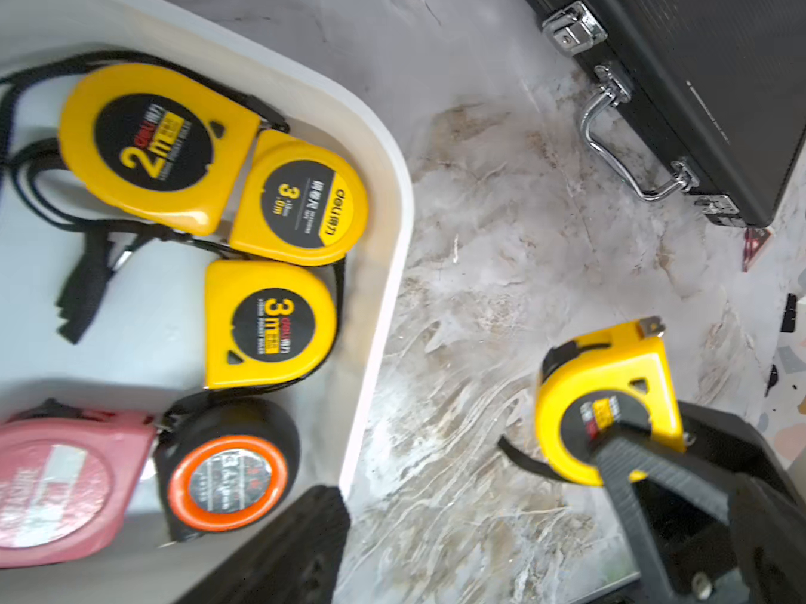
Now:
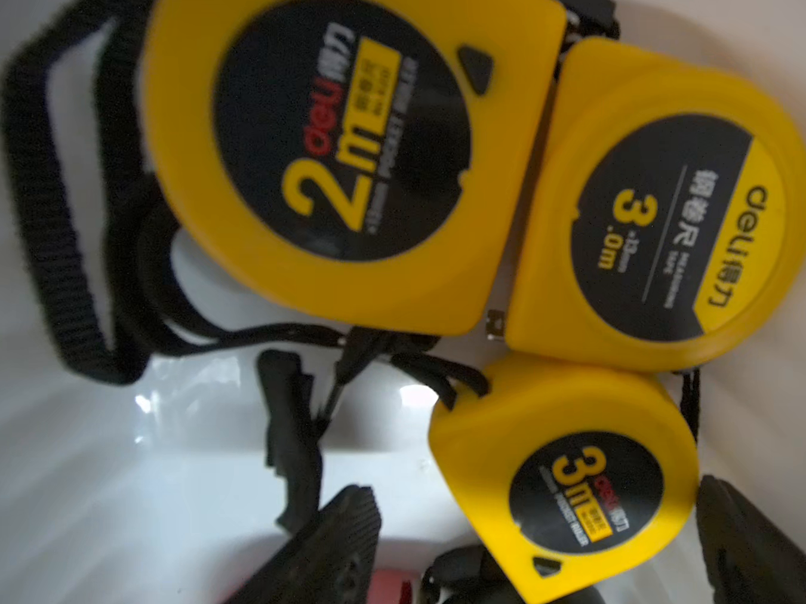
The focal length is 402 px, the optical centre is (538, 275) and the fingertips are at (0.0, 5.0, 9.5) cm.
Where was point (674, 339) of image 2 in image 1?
[311, 247]
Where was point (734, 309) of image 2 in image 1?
[337, 236]
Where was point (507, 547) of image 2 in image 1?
[218, 339]
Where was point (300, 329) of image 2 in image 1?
[112, 222]
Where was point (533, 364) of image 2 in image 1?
[247, 254]
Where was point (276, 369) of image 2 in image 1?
[98, 233]
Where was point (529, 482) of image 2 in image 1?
[249, 306]
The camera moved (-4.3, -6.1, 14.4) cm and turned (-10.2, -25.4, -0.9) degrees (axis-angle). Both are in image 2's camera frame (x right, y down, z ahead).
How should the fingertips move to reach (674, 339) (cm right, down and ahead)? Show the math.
Match in image 1: (311, 247)
Lens distortion: small
With the camera's turn undone = (311, 247) rotated by (10.2, 25.4, 0.9) degrees = (508, 179)
Shift in x = 508 - 674 = -166 px
Pixels from centre = 508 - 538 = -30 px
Depth = (focal length × move right - pixels from centre × move ahead) / shift = (402 × (-4.3) - (-30) × 14.4) / (-166) = (-1728.6 - (-432)) / (-166) = -1296.6 / (-166) = 7.8 cm
Right of the camera = (x - centre x) × depth / focal length = (674 - 538) × 7.8 / 402 = 2.6 cm
Down from the camera = (y - centre y) × depth / focal length = (339 - 275) × 7.8 / 402 = 1.2 cm
Offset = (right, down, depth) - fingertips = (2.6, 1.2, 7.8) - (0.0, 5.0, 9.5) = (2.6, -3.8, -1.7) cm
Between the fingers? no
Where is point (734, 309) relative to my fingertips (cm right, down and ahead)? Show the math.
Match in image 1: (337, 236)
Lens distortion: small
With the camera's turn undone = (337, 236) rotated by (10.2, 25.4, 0.9) degrees = (528, 167)
Shift in x = 528 - 734 = -206 px
Pixels from centre = 528 - 538 = -10 px
Depth = (focal length × move right - pixels from centre × move ahead) / shift = (402 × (-4.3) - (-10) × 14.4) / (-206) = (-1728.6 - (-144)) / (-206) = -1584.6 / (-206) = 7.7 cm
Right of the camera = (x - centre x) × depth / focal length = (734 - 538) × 7.7 / 402 = 3.8 cm
Down from the camera = (y - centre y) × depth / focal length = (309 - 275) × 7.7 / 402 = 0.7 cm
Offset = (right, down, depth) - fingertips = (3.8, 0.7, 7.7) - (0.0, 5.0, 9.5) = (3.8, -4.3, -1.8) cm
Between the fingers? no
